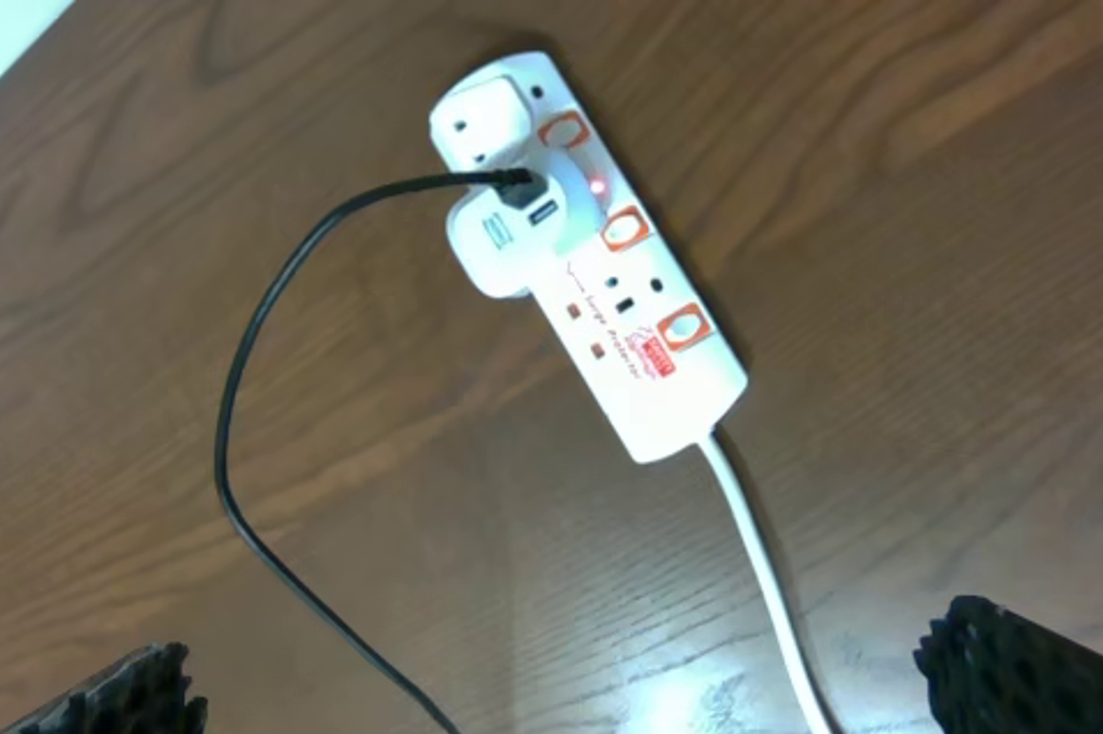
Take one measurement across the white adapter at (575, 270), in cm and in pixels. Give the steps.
True size: about 20.6 cm
Opposite edges: (458, 84), (685, 446)
Apparent size = sqrt((685 - 458)^2 + (446 - 84)^2) = 427 px
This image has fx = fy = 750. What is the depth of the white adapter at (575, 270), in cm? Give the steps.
Depth = focal length * true size / apparent size = 750 * 20.6 / 427 = 36.2 cm
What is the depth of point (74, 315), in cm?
48.2
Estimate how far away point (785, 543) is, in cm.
36.8
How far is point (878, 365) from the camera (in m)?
0.348
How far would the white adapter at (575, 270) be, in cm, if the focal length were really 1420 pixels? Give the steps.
Depth = focal length * true size / apparent size = 1420 * 20.6 / 427 = 68.5 cm
